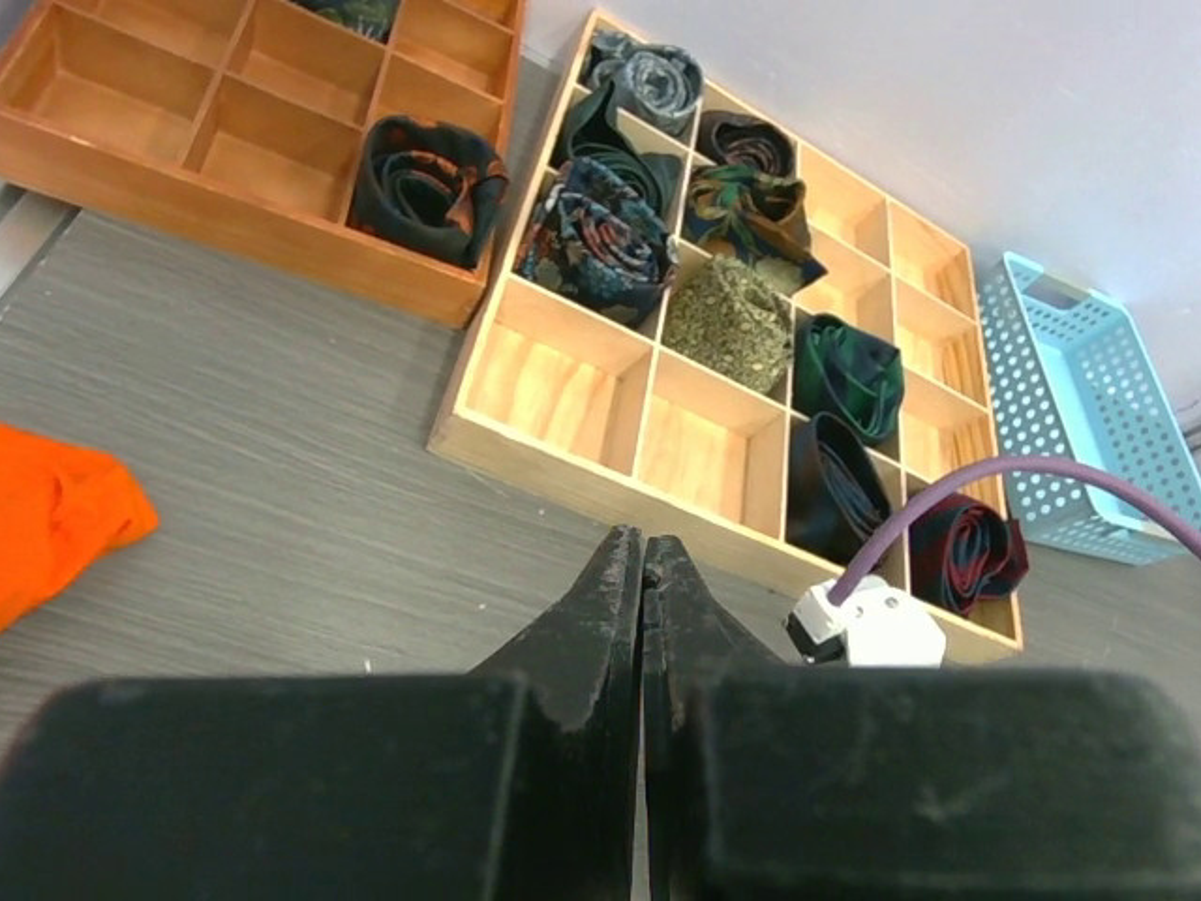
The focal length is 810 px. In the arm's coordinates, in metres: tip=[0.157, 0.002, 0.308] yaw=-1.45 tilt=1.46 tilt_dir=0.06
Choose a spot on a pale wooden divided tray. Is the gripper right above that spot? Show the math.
Pale wooden divided tray: pixel (584, 413)
Where the gripper would land: (319, 804)
Error right in the image ~ 0.113 m
Error up in the image ~ 0.249 m
Image right, in the arm's axes = (cos(yaw), sin(yaw)) = (cos(-1.45), sin(-1.45)) = (0.121, -0.993)
Image up, in the arm's axes = (-sin(yaw), cos(yaw)) = (0.993, 0.121)
Move = error right * image right + error up * image up = 0.113 * (0.121, -0.993) + 0.249 * (0.993, 0.121) = (0.261, -0.082) m
New position = tip + move = (0.157, 0.002) + (0.261, -0.082) = (0.418, -0.080) m
Length of the move = sqrt(0.261**2 + (-0.082)**2) = 0.274 m
Lined up (within 0.02 m)? 0.274 >= 0.02, so no
